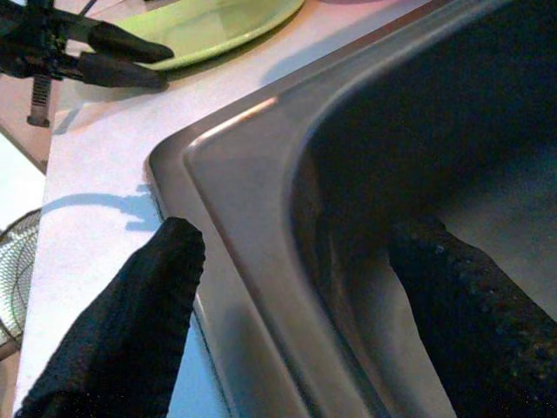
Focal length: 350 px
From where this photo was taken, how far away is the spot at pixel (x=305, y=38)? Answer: around 25.6 cm
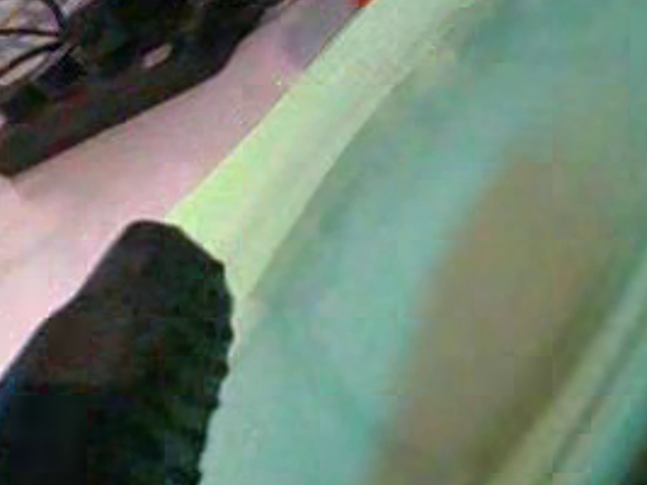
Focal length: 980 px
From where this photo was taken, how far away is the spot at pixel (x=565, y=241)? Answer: around 10.0 cm
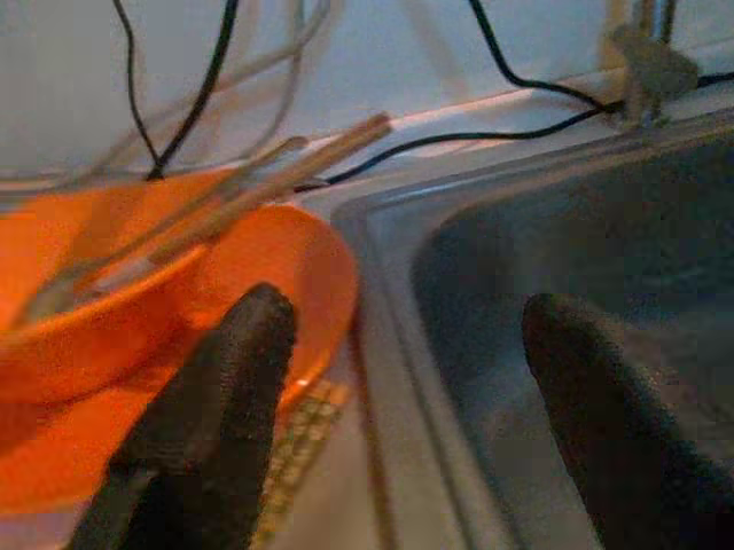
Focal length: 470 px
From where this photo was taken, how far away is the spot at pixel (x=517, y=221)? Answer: around 33.4 cm
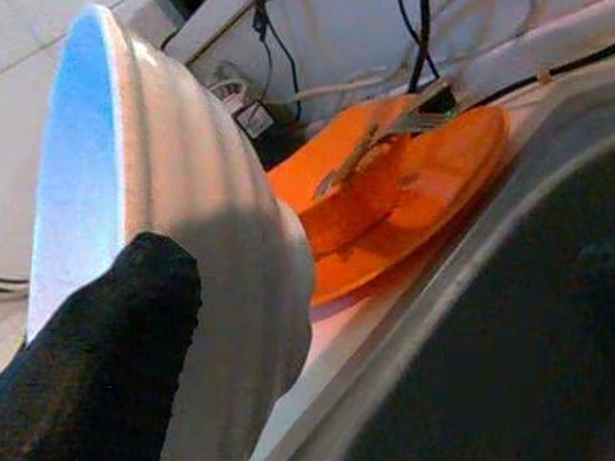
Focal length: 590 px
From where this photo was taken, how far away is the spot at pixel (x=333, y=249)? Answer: around 42.7 cm
